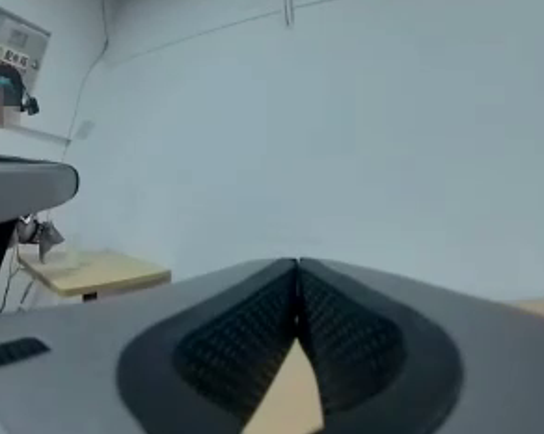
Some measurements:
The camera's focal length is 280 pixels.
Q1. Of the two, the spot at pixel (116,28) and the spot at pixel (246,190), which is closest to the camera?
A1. Closer: the spot at pixel (246,190)

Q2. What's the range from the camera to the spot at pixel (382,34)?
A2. I'd say 85.2 cm.

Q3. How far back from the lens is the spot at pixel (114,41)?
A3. About 161.6 cm from the camera.

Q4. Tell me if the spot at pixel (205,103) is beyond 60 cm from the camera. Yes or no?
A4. Yes.

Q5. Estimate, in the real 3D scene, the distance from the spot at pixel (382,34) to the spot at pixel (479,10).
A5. Estimated: 39.4 cm.

